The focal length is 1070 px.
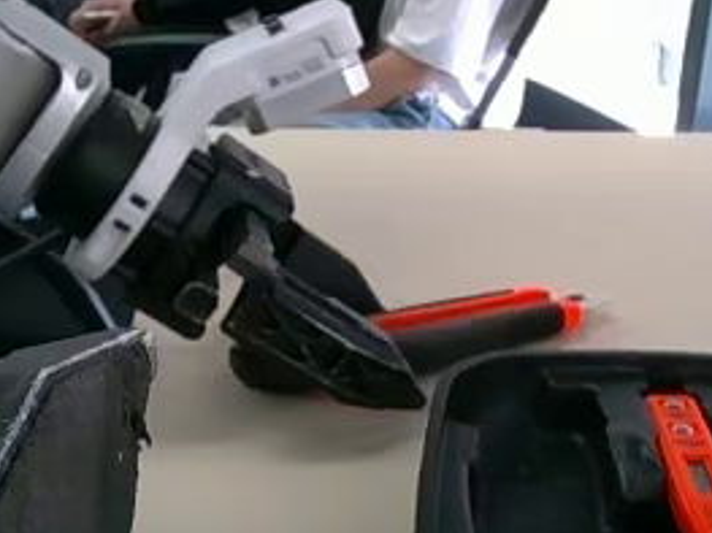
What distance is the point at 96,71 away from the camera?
34.0 centimetres

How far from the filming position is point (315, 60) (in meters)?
0.346

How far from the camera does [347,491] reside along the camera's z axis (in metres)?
0.317

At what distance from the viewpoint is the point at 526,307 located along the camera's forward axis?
0.403 m

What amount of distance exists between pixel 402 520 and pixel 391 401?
5.9 cm

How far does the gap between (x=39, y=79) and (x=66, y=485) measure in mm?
272

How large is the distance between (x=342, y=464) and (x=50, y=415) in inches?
10.28

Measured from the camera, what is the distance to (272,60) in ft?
1.124

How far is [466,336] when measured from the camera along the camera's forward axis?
38.5 cm

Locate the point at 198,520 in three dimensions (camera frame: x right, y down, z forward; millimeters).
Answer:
(-44, 72, 302)

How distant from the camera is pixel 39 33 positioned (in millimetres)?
336

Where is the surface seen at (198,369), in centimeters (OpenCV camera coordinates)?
(-5.5, 3.7, 38.1)

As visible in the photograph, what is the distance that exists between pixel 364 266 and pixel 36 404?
1.326 feet

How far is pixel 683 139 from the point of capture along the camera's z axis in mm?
687

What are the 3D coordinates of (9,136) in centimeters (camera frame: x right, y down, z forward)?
(-10.3, -3.8, 32.9)

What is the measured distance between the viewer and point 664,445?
11.74 inches

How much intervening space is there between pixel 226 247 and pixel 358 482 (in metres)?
0.087
